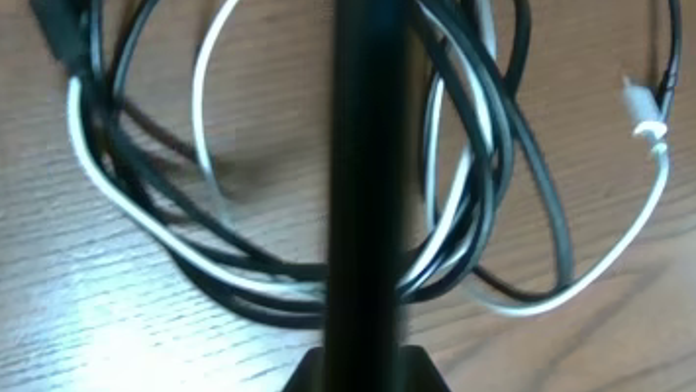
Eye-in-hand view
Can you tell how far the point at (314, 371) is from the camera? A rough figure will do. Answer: The depth is 8 centimetres.
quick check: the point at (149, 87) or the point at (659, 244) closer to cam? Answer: Closer: the point at (149, 87)
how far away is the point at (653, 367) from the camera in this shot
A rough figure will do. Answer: It's about 36 centimetres away.
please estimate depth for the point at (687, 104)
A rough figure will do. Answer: It's about 32 centimetres away.
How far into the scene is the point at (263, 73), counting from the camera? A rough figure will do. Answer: About 24 centimetres from the camera.
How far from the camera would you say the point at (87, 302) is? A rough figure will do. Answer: The depth is 23 centimetres.
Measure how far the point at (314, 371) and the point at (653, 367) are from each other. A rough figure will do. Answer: Around 33 centimetres.
